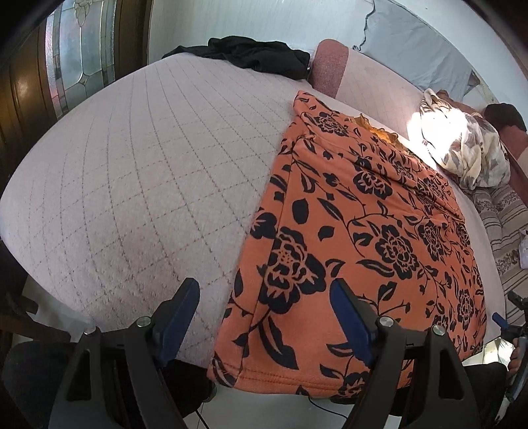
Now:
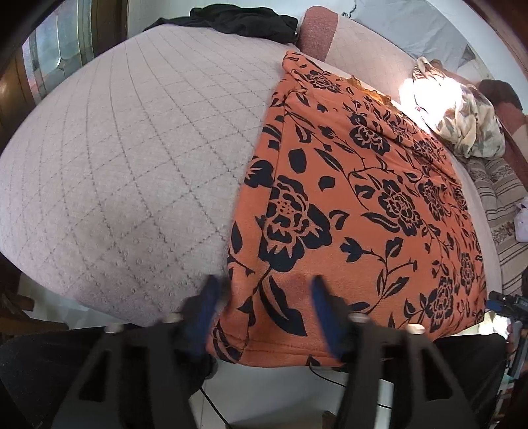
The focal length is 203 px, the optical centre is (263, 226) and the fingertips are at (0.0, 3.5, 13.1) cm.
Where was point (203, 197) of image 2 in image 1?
[213, 243]
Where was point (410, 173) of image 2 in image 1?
[411, 215]
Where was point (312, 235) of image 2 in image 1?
[307, 282]
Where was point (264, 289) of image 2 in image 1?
[264, 328]
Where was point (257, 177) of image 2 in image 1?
[261, 229]
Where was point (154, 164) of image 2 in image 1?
[170, 207]
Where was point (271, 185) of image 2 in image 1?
[274, 236]
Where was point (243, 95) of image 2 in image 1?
[254, 140]
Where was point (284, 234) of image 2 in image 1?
[283, 281]
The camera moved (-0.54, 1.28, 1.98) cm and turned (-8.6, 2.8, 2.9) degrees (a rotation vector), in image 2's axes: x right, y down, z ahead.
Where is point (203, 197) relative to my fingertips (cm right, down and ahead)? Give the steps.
Match in image 1: (213, 243)
Lens distortion: too large to triangulate
Depth ≈ 14.0 cm
Right of the camera ≈ -4.3 cm
Down from the camera ≈ -2.1 cm
From the fingertips = (right, down, depth) − fingertips = (-4.3, -2.1, 14.0) − (0.0, 3.5, 13.1) = (-4.3, -5.6, 0.9) cm
If I closed now, would that point be between the fingertips? no
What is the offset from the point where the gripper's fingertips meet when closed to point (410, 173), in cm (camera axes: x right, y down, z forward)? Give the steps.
Match in image 1: (411, 215)
Lens distortion: too large to triangulate
Depth ≈ 21.8 cm
Right of the camera ≈ 20.3 cm
Down from the camera ≈ -7.4 cm
From the fingertips = (right, down, depth) − fingertips = (20.3, -7.4, 21.8) − (0.0, 3.5, 13.1) = (20.3, -10.9, 8.7) cm
If I closed now, would that point be between the fingertips? no
